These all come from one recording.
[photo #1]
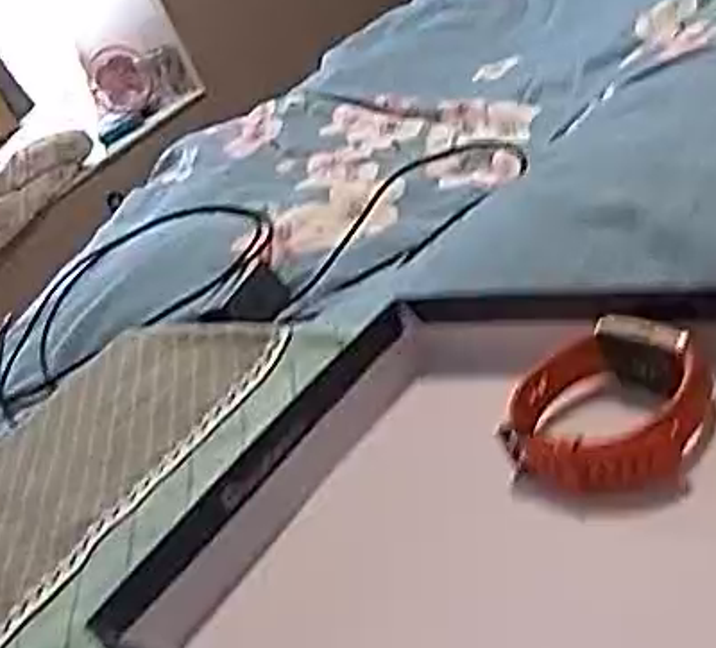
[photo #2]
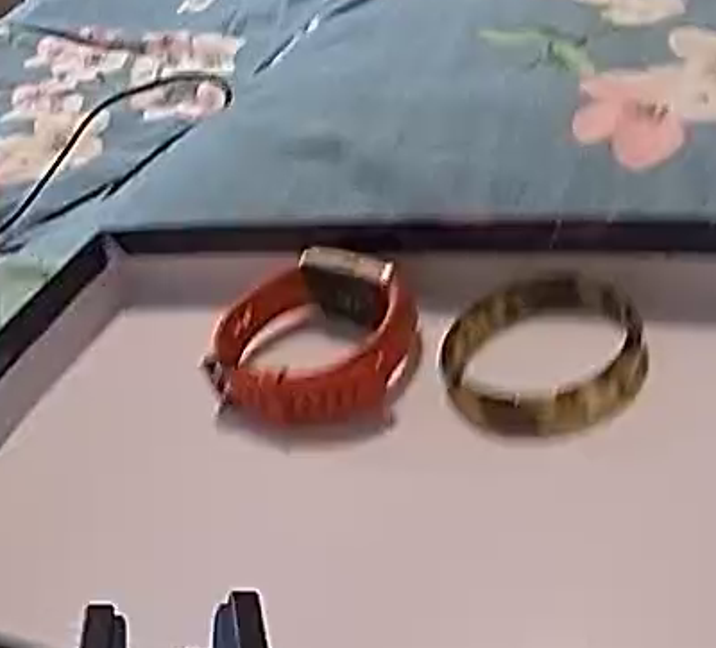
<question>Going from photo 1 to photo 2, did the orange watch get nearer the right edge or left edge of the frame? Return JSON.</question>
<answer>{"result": "left edge"}</answer>
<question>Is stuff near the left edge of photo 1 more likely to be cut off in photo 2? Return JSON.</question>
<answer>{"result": "yes"}</answer>
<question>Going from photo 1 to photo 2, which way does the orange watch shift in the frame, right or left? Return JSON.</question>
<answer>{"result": "left"}</answer>
